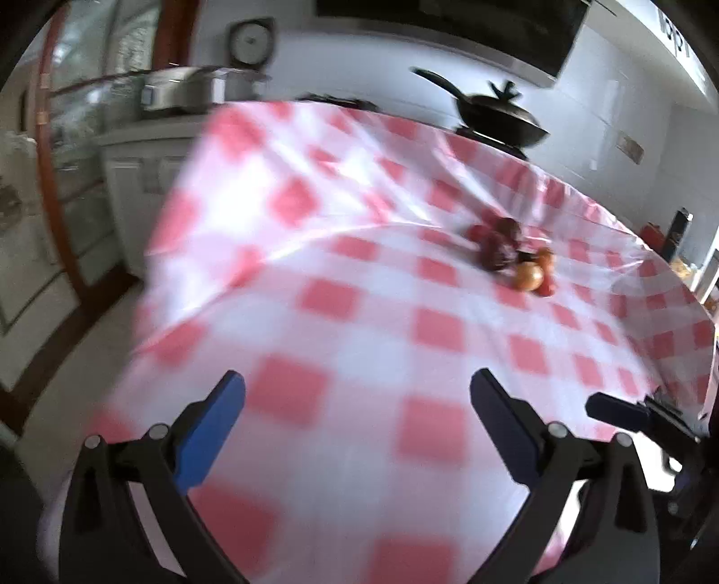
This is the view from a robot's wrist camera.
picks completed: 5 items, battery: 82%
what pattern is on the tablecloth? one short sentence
It has a red and white checked pattern.
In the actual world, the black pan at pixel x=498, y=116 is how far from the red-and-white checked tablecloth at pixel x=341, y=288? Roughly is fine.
Looks like 63 centimetres.
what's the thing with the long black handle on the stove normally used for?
frying or cooking food
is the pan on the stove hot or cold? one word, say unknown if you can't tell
unknown
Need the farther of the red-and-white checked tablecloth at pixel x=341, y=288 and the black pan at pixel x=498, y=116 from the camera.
The more distant is the black pan.
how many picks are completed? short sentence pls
5 items have been picked.
